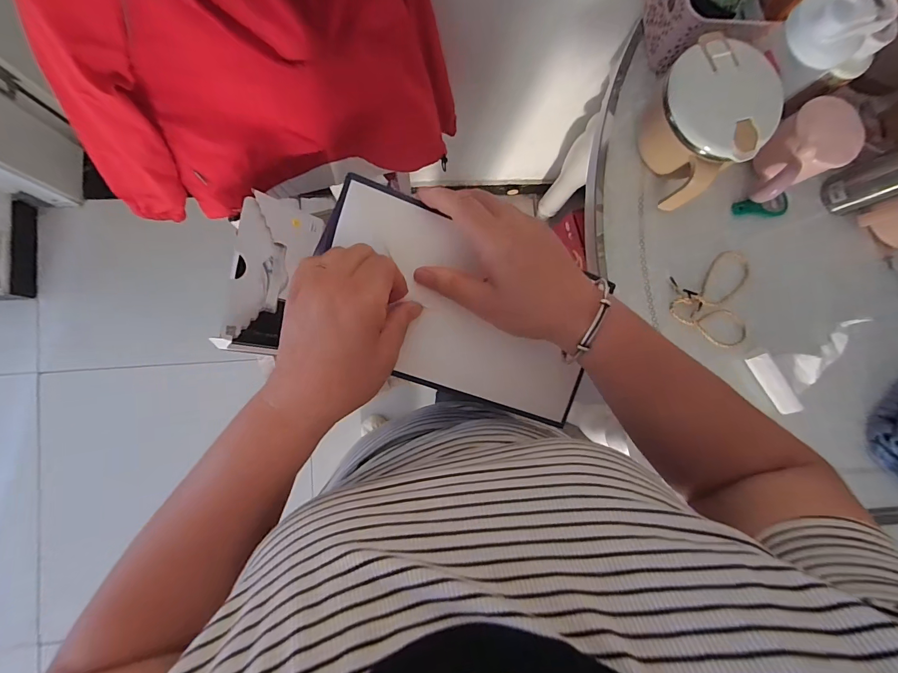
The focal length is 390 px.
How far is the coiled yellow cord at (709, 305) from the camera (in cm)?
58.6
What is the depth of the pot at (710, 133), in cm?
55.2
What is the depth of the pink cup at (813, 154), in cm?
56.8
